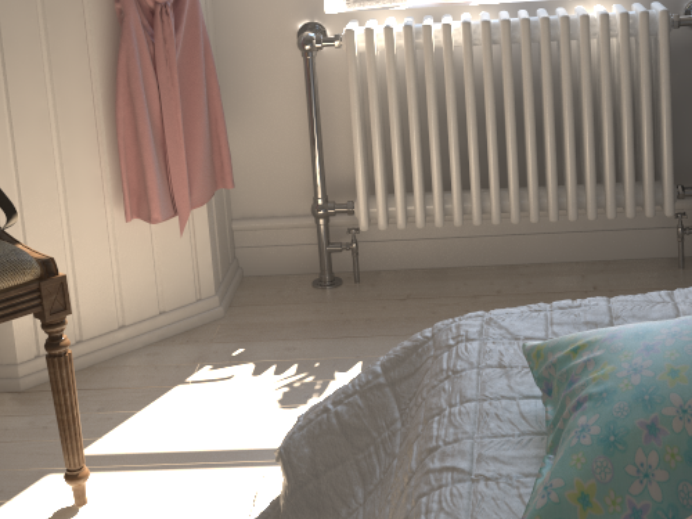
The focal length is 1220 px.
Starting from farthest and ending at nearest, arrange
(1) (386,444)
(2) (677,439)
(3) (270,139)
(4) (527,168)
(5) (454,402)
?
(3) (270,139), (4) (527,168), (1) (386,444), (5) (454,402), (2) (677,439)

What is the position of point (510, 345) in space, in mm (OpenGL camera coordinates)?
(200, -103, -1521)

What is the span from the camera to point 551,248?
10.6 feet

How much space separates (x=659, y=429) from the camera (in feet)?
3.55

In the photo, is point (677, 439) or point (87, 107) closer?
point (677, 439)

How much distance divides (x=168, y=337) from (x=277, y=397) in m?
0.46

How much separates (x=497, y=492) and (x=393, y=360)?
18.2 inches

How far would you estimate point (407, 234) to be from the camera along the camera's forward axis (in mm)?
3257

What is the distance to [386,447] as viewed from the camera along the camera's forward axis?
1582mm

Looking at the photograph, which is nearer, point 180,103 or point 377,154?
point 180,103

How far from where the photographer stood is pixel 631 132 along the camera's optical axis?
9.70 ft

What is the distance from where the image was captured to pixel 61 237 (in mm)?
2755

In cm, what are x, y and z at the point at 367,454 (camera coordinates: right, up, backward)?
(3, -24, -161)

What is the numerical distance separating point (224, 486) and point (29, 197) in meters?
0.81

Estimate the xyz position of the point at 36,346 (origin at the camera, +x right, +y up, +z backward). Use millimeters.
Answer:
(-680, -186, -2785)

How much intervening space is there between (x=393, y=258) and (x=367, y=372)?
63.2 inches

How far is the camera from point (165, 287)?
2.96 meters

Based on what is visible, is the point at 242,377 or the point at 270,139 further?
the point at 270,139

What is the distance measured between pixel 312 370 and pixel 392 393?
1106 millimetres

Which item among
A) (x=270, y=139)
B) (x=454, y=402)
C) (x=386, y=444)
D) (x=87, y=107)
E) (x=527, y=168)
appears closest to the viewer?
(x=454, y=402)

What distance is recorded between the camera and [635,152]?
3.14 meters

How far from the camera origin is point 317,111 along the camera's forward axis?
3069mm

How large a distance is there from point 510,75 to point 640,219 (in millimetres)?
560
